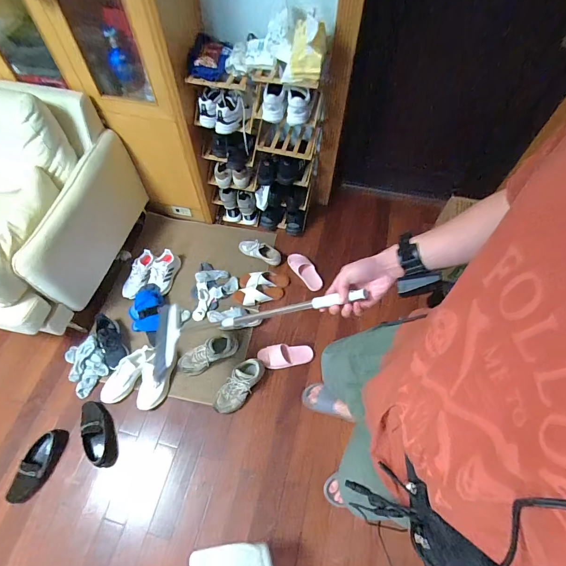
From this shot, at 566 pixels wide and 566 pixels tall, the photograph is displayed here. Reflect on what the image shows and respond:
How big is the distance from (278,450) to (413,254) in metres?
1.17

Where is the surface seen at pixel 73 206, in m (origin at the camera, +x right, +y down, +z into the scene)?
(-1.079, -0.393, 1.681)

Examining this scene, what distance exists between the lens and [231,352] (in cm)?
160.8

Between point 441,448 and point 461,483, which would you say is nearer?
point 461,483

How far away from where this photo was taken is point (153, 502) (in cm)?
138.6

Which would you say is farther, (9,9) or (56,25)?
(9,9)

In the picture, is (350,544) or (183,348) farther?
(183,348)

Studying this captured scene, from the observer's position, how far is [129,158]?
183.4 centimetres

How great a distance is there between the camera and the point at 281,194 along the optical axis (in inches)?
73.73

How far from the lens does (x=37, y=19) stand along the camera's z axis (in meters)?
1.29

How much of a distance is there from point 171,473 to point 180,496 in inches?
3.83

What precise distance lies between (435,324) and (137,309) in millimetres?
1606

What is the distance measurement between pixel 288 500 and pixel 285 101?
1.63m

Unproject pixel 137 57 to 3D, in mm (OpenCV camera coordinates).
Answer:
(-618, -951, 1410)

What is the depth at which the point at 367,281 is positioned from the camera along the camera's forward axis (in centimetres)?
63.0

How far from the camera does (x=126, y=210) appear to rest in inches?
77.01

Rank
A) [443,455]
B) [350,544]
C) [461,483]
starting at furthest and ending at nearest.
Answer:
[350,544] > [443,455] > [461,483]

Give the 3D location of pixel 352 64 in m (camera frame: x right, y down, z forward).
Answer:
(0.319, -1.022, 1.605)

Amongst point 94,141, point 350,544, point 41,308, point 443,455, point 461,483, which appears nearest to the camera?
point 461,483

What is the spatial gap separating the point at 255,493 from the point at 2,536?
3.256ft

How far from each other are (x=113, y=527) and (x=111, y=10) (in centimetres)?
209.7

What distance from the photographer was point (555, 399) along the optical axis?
22.1cm

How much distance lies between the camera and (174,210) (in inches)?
84.02
